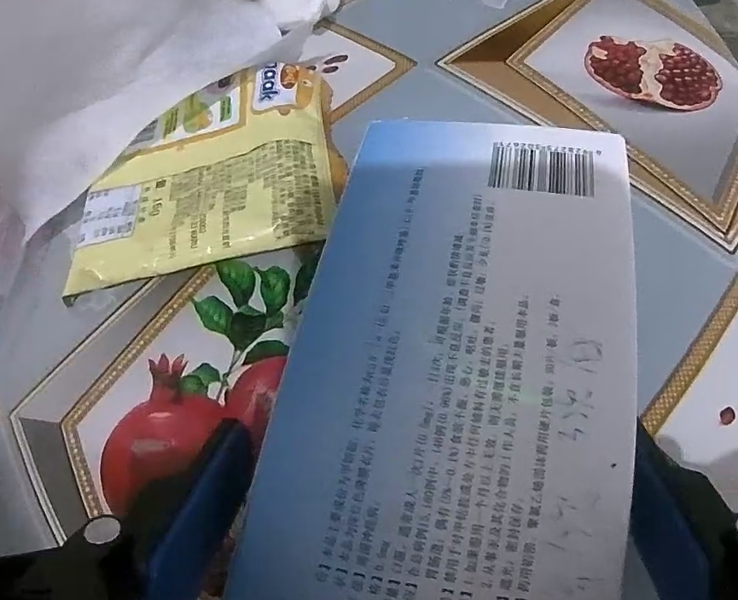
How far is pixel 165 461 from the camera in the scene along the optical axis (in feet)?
0.443

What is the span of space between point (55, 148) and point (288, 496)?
16.1cm

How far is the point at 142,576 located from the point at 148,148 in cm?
15.5

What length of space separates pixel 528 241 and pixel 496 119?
8.5 cm

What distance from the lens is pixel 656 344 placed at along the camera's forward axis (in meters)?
0.125

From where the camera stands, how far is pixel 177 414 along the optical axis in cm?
14.2

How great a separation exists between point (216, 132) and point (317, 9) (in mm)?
81

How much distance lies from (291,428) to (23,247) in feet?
0.565

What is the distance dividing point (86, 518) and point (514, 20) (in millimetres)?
255

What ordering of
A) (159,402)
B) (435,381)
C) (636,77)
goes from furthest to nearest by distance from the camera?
(636,77) → (159,402) → (435,381)

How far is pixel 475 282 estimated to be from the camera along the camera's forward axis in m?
0.107

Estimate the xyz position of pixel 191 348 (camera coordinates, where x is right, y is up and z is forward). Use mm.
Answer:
(-54, -15, 153)

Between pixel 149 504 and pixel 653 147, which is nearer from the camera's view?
pixel 149 504

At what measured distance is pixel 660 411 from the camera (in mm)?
116

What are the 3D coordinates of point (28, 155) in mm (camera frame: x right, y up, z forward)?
(-135, 55, 169)

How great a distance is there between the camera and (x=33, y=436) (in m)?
0.147

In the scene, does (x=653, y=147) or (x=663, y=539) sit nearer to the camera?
(x=663, y=539)

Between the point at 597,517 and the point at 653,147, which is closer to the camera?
the point at 597,517

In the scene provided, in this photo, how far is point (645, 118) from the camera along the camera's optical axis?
167mm

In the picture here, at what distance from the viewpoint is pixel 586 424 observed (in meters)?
0.089

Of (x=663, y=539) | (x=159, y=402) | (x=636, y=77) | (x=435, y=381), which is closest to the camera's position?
(x=663, y=539)

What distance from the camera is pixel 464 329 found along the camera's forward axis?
10.3 centimetres

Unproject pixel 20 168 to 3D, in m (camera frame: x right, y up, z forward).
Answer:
(-0.141, 0.050, 0.171)
